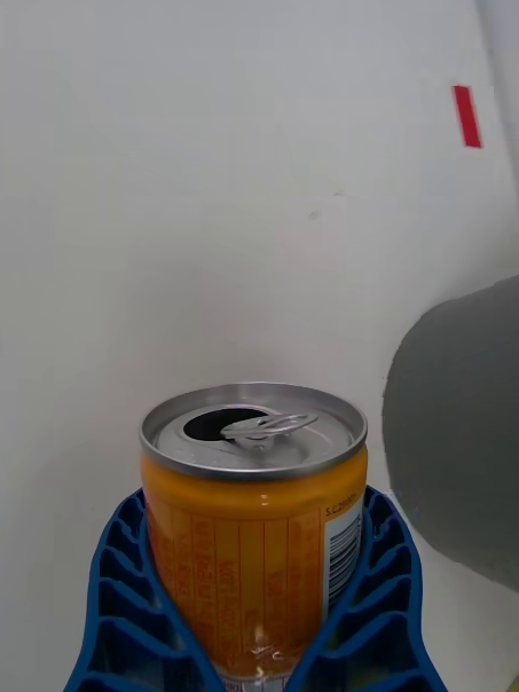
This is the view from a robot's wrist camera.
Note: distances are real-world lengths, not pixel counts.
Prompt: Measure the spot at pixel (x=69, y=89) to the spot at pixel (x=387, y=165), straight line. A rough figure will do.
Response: 18 cm.

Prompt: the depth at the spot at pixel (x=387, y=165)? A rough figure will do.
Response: 28 cm.

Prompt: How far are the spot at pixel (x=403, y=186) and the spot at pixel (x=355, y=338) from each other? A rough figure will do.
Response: 11 cm.

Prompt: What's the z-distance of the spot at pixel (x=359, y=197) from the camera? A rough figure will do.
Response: 26 cm.

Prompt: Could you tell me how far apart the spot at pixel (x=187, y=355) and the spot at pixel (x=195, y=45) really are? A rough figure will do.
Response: 16 cm.

